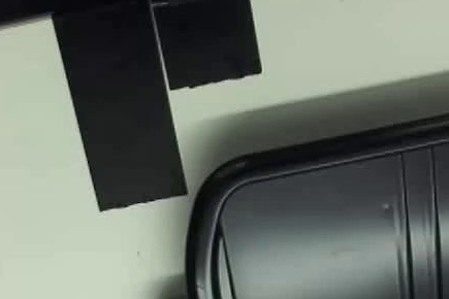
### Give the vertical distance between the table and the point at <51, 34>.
0.0 centimetres.

